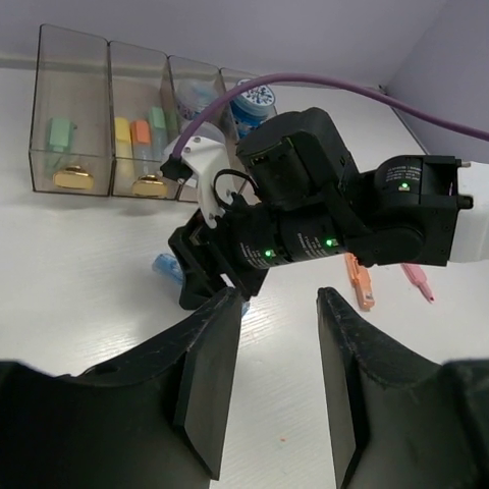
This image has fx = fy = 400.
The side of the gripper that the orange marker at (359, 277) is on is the right.
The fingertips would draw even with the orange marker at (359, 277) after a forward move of 10 in.
